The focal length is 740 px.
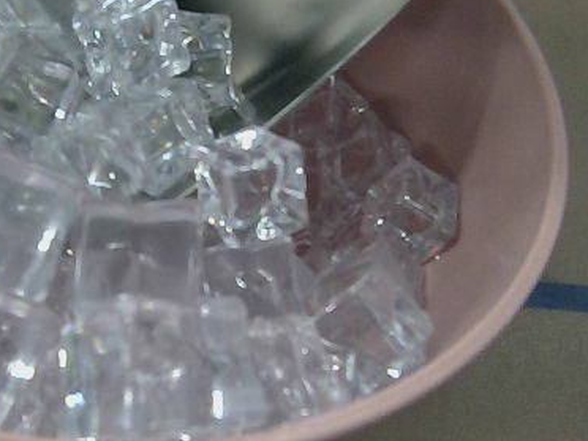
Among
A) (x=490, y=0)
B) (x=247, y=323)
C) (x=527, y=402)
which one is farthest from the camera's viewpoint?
(x=527, y=402)

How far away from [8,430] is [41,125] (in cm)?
8.7

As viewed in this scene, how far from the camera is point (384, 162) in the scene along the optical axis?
212 millimetres

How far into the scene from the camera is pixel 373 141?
0.704ft

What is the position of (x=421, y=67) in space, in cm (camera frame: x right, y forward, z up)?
(3.6, 21.4, 4.4)

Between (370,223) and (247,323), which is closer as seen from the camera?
(247,323)

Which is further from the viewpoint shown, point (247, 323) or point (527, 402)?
point (527, 402)

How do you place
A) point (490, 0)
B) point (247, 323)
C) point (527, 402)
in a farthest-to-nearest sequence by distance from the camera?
point (527, 402), point (490, 0), point (247, 323)

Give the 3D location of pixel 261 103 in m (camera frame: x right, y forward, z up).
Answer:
(-0.009, 0.207, 0.033)

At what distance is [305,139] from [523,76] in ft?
0.195

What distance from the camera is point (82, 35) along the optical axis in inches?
7.89

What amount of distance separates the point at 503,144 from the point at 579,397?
4.18 inches

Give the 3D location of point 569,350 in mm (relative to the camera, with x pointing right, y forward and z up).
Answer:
(92, 259, -44)

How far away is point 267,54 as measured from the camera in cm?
20.0

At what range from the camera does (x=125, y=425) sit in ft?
0.457

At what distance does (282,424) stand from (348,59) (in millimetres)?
101

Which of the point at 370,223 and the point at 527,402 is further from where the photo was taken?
the point at 527,402

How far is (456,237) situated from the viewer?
19.3 centimetres

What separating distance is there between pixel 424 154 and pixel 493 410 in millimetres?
88

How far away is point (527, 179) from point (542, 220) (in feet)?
0.066

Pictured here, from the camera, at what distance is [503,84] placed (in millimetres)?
194

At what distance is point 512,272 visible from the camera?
15.6 cm

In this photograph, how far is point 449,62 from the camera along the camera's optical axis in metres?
0.208
